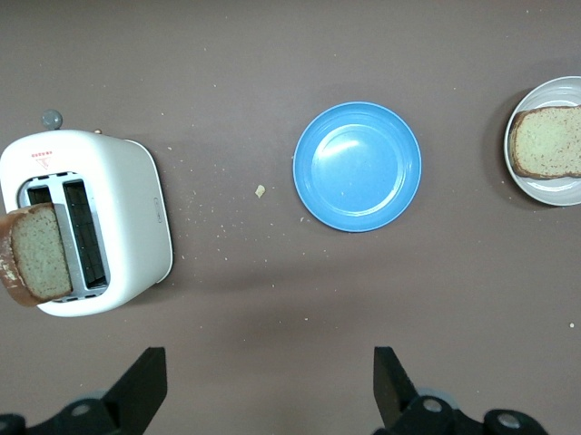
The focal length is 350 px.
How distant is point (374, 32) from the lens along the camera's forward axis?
54.4cm

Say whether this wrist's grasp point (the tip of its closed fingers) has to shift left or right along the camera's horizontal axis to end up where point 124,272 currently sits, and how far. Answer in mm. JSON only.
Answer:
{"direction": "left", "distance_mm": 190}

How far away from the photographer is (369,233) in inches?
22.68

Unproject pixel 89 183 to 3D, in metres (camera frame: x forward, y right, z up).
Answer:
(0.402, -0.235, 0.044)

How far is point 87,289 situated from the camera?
1.369 ft

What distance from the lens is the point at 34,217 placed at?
0.374 metres

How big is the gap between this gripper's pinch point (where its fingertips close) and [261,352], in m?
0.460

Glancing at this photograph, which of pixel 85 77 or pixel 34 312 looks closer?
pixel 85 77

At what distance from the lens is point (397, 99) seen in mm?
555

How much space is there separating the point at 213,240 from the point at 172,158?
14.7 centimetres

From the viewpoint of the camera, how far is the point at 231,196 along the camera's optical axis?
0.566 meters

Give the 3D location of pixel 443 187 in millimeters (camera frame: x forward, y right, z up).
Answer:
(571, 244, 56)

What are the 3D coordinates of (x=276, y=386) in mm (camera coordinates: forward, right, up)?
(601, -29, -284)

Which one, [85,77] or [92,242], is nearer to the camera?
[92,242]

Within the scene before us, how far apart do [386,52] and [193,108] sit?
0.314 meters

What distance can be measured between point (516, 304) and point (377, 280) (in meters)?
0.243

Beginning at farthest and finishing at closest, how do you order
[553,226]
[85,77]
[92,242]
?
[553,226] → [85,77] → [92,242]

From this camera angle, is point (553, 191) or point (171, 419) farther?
point (171, 419)

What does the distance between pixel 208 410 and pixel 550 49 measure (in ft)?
2.685

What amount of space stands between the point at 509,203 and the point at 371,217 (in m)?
0.234

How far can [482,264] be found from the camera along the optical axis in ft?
1.917

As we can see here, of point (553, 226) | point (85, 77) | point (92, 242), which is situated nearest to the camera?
point (92, 242)

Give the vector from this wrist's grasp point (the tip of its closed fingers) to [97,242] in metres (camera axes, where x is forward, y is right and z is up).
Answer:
(0.246, -0.219, 0.038)

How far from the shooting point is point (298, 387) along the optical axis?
60.2cm

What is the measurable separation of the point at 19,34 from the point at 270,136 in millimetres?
413

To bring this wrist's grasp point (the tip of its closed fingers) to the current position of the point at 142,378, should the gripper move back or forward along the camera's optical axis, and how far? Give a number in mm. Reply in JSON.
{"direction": "back", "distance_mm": 38}

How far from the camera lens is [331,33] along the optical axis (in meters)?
0.543
